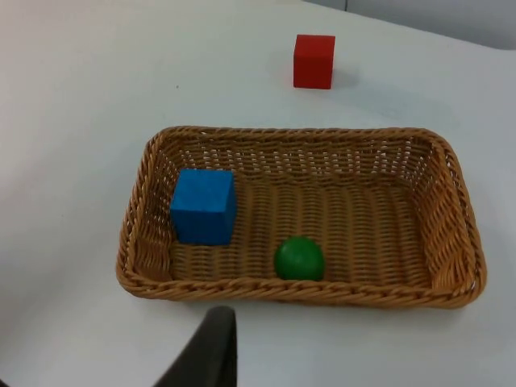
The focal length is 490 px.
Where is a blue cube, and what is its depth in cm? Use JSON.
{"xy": [203, 205], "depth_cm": 42.7}
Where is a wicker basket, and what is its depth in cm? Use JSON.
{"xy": [379, 195], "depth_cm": 50.2}
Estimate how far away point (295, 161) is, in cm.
50.4
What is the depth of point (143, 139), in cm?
59.0
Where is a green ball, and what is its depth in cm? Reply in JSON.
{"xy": [298, 258], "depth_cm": 40.7}
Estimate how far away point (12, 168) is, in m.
0.565
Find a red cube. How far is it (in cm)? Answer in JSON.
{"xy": [314, 48], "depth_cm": 61.7}
